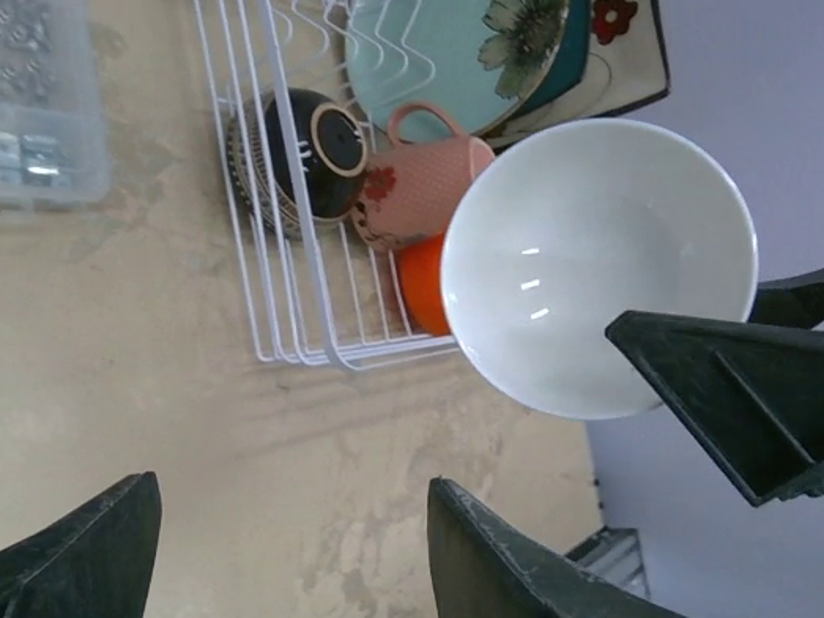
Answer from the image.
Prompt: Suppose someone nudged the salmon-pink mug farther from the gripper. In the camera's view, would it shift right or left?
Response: right

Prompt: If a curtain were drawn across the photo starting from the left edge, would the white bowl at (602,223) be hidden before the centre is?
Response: no

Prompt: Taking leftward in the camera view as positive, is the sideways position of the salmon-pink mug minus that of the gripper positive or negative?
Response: negative

